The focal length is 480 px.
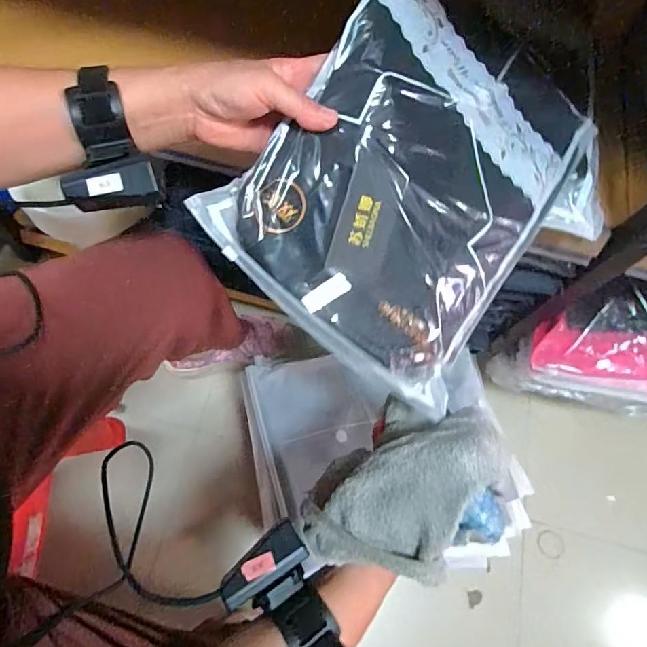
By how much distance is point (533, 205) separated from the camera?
439 mm

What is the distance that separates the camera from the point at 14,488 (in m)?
0.451

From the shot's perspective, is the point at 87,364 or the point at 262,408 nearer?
the point at 87,364

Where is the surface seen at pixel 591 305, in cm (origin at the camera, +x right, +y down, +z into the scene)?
(35.1, -2.9, 64.5)

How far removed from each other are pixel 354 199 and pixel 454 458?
0.200 m

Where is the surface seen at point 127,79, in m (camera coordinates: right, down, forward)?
(-0.139, -0.174, 0.319)

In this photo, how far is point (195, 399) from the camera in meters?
0.905

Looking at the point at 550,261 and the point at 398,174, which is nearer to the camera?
the point at 398,174

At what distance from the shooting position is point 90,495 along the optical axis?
797 millimetres

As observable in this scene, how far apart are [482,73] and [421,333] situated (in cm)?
22.9

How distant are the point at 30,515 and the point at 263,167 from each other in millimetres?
479

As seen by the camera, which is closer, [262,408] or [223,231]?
[223,231]

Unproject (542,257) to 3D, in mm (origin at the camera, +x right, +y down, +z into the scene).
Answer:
(248, -79, 551)

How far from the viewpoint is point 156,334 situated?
19.25 inches

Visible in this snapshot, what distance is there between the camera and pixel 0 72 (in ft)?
0.990

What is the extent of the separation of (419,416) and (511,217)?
19.7 centimetres

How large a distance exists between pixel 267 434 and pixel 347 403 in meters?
0.122

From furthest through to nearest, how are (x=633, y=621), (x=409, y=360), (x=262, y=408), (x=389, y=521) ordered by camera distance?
(x=633, y=621), (x=262, y=408), (x=409, y=360), (x=389, y=521)

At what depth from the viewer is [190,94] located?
32.6cm

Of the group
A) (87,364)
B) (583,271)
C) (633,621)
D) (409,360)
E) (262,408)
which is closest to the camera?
(409,360)

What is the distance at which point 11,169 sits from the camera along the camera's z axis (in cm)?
32.8

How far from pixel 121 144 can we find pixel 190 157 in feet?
0.645

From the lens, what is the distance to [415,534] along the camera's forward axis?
33.7cm
